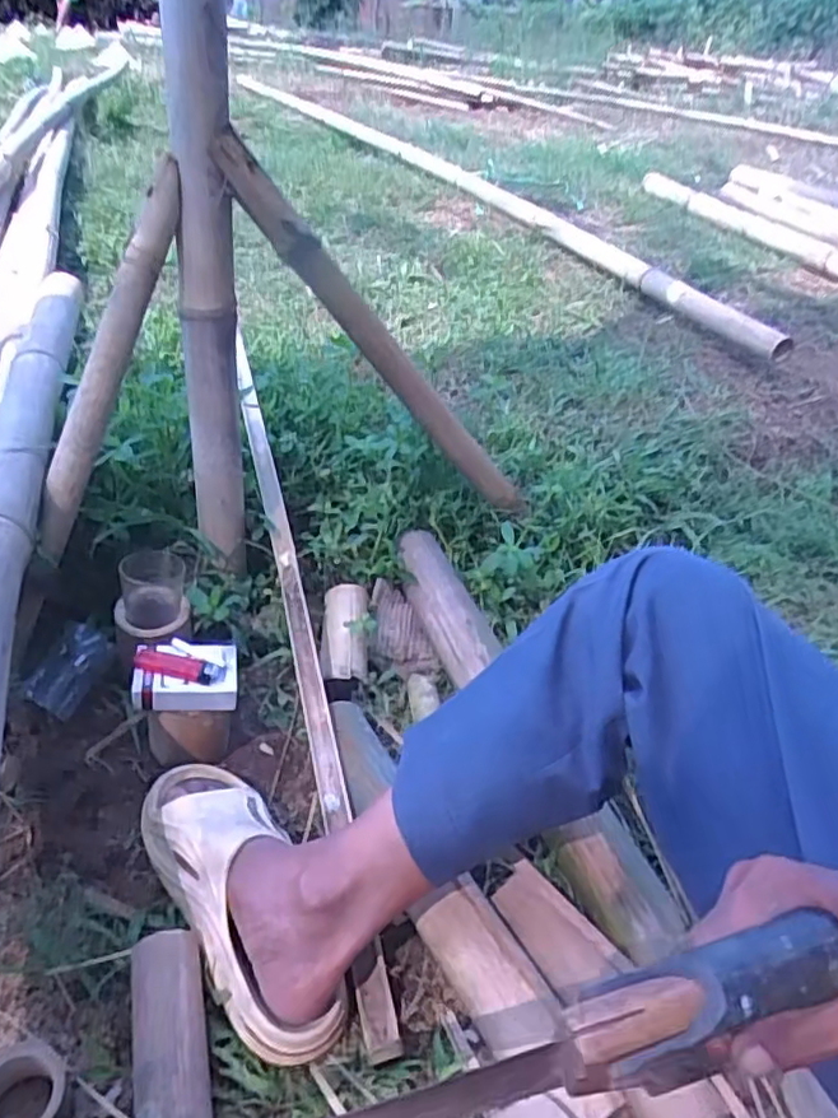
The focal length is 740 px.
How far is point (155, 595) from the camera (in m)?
0.768
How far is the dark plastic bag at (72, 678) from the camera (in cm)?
80.0
